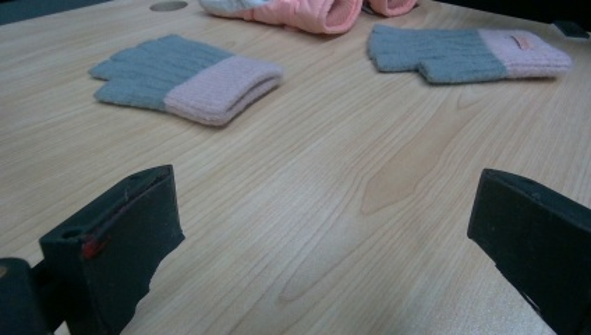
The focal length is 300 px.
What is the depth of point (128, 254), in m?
0.066
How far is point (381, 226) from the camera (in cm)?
14.8
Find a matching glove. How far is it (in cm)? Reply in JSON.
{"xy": [174, 76], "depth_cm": 24.1}
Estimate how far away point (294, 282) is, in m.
0.127
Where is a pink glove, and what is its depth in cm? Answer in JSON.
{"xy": [321, 17], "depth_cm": 29.2}
